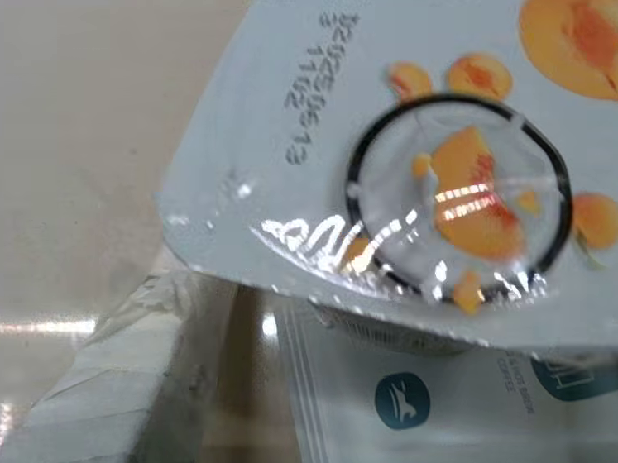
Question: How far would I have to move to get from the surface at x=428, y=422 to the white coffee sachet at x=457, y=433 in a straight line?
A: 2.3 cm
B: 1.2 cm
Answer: A

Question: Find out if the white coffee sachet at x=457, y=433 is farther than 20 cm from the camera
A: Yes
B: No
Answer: A

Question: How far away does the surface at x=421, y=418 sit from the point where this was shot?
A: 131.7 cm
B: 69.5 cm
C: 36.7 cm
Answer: C

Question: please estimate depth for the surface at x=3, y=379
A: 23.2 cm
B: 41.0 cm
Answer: B

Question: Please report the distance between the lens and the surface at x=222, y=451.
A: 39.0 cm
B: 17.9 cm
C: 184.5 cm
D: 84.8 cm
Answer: A

